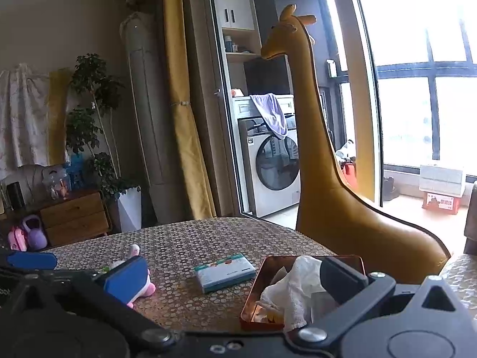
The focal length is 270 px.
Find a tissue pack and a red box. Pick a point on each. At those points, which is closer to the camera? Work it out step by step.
Tissue pack: pixel (233, 269), depth ≈ 53.4 cm
Red box: pixel (446, 203), depth ≈ 166.7 cm
Compare the depths: 53.4 < 166.7
Closer to the camera: tissue pack
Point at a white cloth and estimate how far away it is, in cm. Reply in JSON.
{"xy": [267, 104], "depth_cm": 208.3}
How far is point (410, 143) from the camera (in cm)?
209.3
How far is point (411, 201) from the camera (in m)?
2.03
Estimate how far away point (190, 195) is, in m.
1.92
